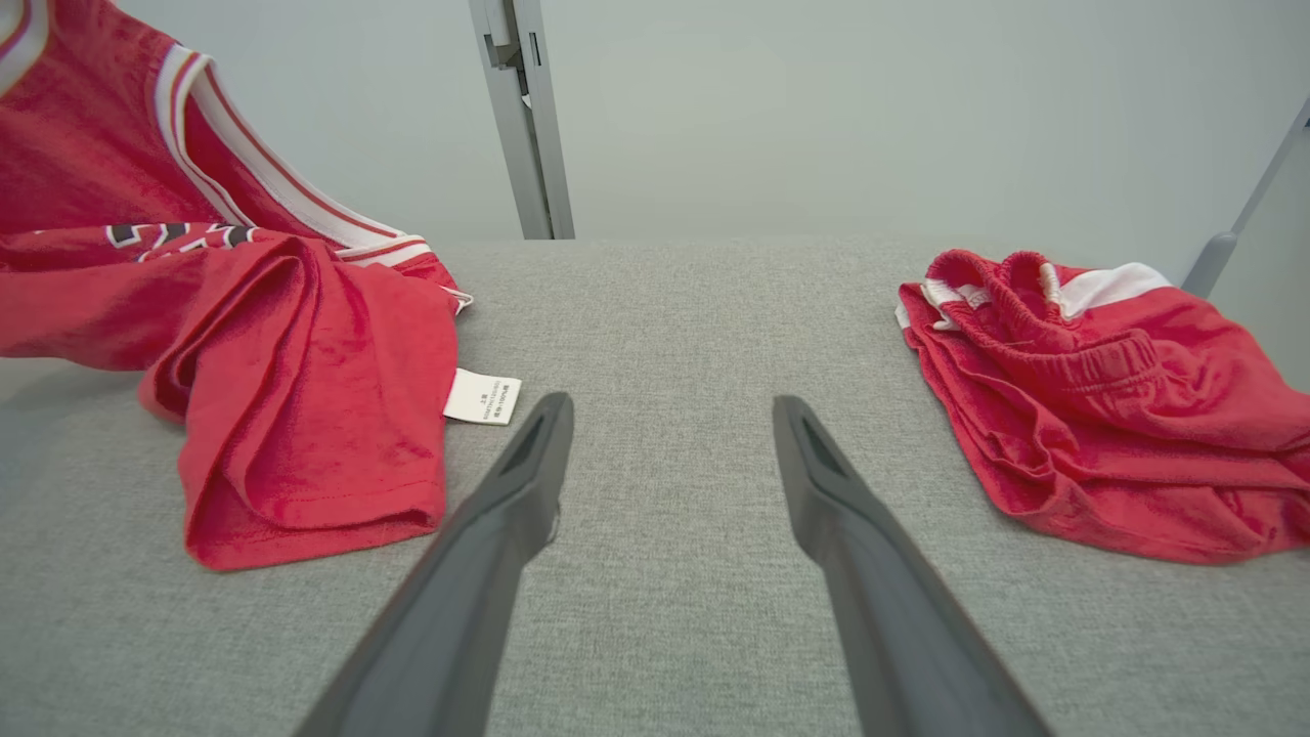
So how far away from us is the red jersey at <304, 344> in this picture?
22.6cm

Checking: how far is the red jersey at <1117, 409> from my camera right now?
18.8cm

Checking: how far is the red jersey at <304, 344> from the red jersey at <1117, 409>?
34.0cm

